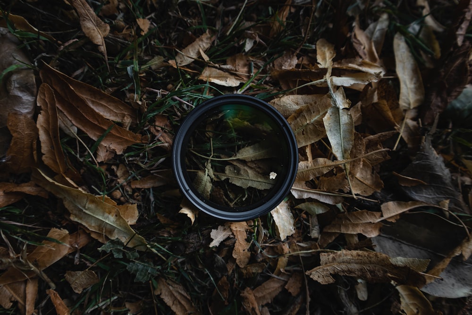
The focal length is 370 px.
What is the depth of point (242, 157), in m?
0.249
